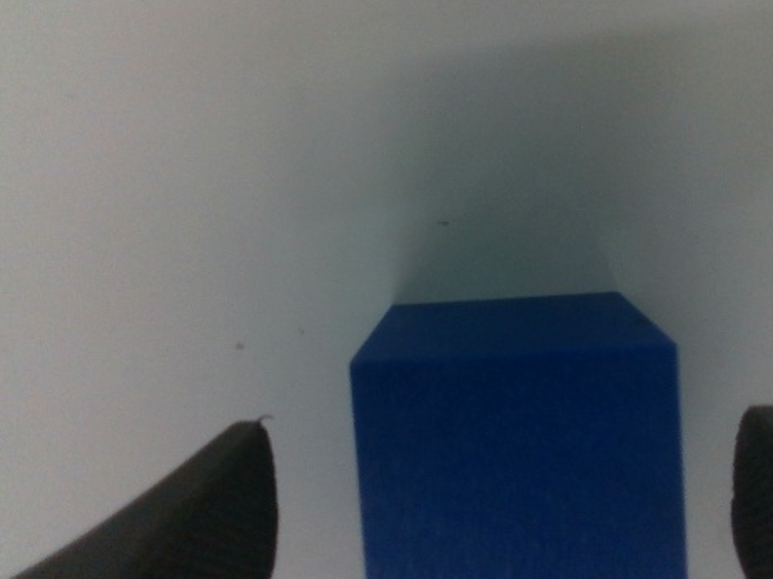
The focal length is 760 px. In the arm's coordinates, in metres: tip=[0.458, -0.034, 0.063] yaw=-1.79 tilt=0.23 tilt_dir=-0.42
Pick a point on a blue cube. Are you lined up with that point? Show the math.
Blue cube: at (516, 389)
Going straight down, the gripper lands at: (502, 474)
Gap right in the image ≈ 0.003 m
Gap up in the image ≈ 0.014 m
Image right, in the arm's axes = (cos(yaw), sin(yaw)) = (cos(-1.79), sin(-1.79)) = (-0.217, -0.976)
Image up, in the arm's axes = (-sin(yaw), cos(yaw)) = (0.976, -0.217)
Move = gap right · image right + gap up · image up = 0.003 · (-0.217, -0.976) + 0.014 · (0.976, -0.217) = (0.013, -0.006) m
New position = tip + move = (0.458, -0.034) + (0.013, -0.006) = (0.471, -0.040) m
Distance to move = √(0.013² + (-0.006)²) = 0.014 m
Lined up (within 0.02 m)? 0.014 < 0.02, so yes
